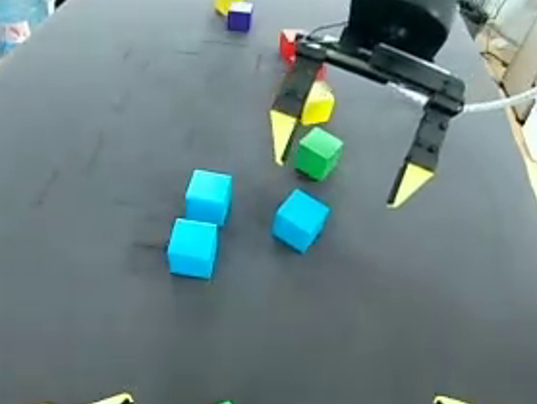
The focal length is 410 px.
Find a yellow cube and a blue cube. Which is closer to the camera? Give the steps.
Yellow cube: at (321, 101), depth: about 37.8 cm
Blue cube: at (304, 215), depth: about 30.4 cm
Comparison: 30.4 < 37.8
Closer to the camera: blue cube
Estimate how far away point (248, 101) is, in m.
0.407
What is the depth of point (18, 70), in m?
0.400
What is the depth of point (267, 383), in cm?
26.6
